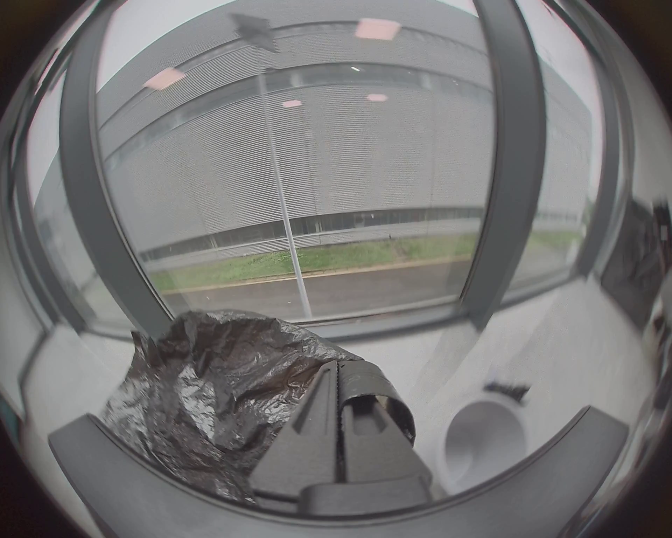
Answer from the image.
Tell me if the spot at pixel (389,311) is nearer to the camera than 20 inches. No.
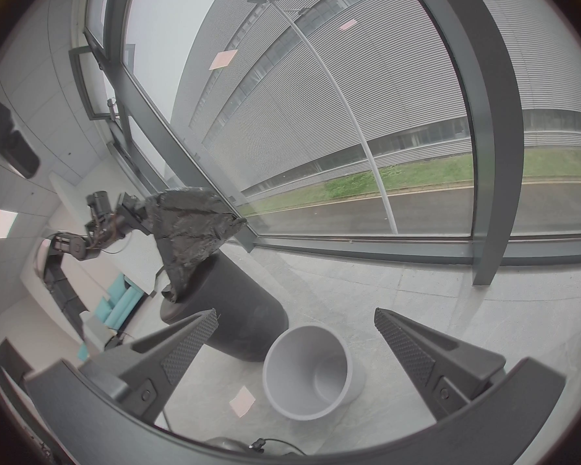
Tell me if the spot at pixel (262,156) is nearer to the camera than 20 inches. No.
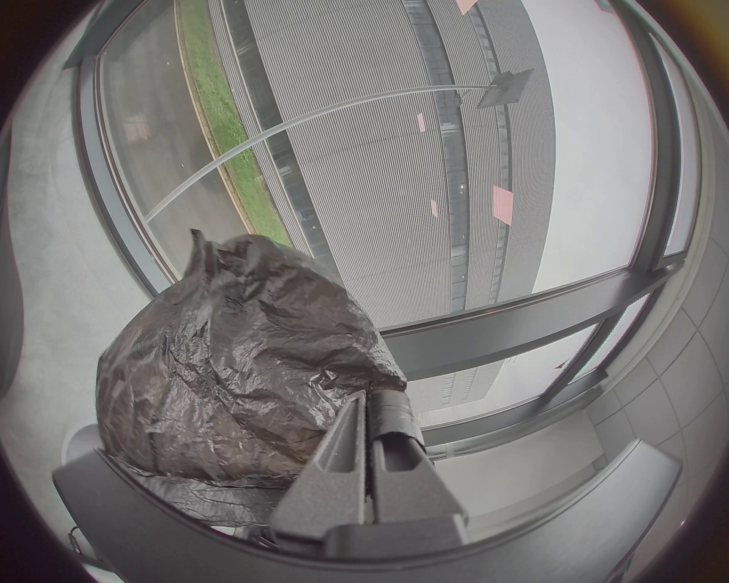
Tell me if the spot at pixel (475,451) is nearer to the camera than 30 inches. No.
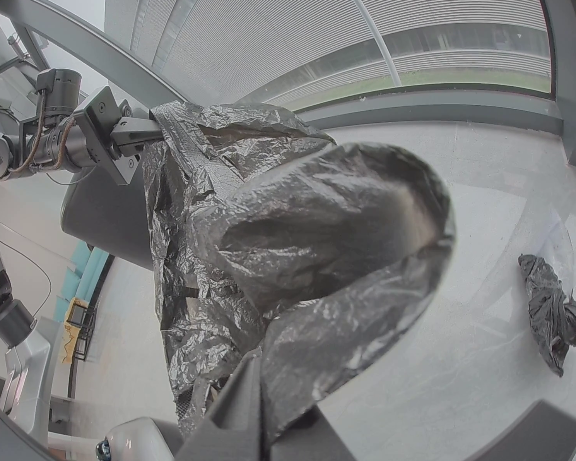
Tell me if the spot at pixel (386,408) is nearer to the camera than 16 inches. Yes.
